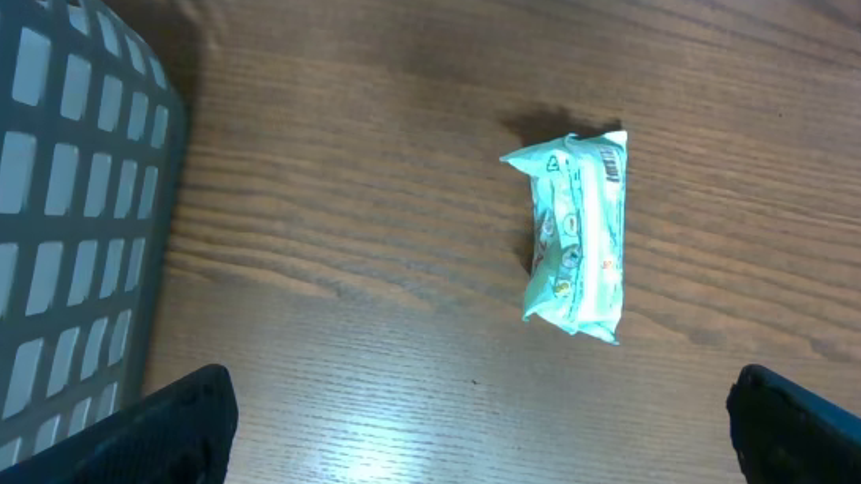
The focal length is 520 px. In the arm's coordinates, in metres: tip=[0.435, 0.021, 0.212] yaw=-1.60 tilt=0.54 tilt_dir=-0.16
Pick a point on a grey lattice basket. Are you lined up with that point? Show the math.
Grey lattice basket: pixel (75, 109)
Spot straight below the gripper: (447, 299)
Error right in the image ~ -0.142 m
Error up in the image ~ 0.079 m
Image right, in the arm's axes = (cos(yaw), sin(yaw)) = (cos(-1.60), sin(-1.60)) = (-0.029, -1.000)
Image up, in the arm's axes = (-sin(yaw), cos(yaw)) = (1.000, -0.029)
Move = error right * image right + error up * image up = -0.142 * (-0.029, -1.000) + 0.079 * (1.000, -0.029) = (0.083, 0.140) m
Goal = tip + move = (0.435, 0.021) + (0.083, 0.140) = (0.518, 0.161) m
Distance to move = sqrt(0.083**2 + 0.140**2) = 0.163 m
Lined up (within 0.02 m)? 0.163 >= 0.02, so no
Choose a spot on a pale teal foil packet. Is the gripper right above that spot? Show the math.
Pale teal foil packet: pixel (574, 166)
Spot straight below the gripper: (447, 299)
Error right in the image ~ 0.068 m
Error up in the image ~ 0.076 m
Image right, in the arm's axes = (cos(yaw), sin(yaw)) = (cos(-1.60), sin(-1.60)) = (-0.029, -1.000)
Image up, in the arm's axes = (-sin(yaw), cos(yaw)) = (1.000, -0.029)
Move = error right * image right + error up * image up = 0.068 * (-0.029, -1.000) + 0.076 * (1.000, -0.029) = (0.074, -0.070) m
Goal = tip + move = (0.435, 0.021) + (0.074, -0.070) = (0.509, -0.049) m
Distance to move = sqrt(0.074**2 + (-0.070)**2) = 0.102 m
Lined up (within 0.02 m)? 0.102 >= 0.02, so no
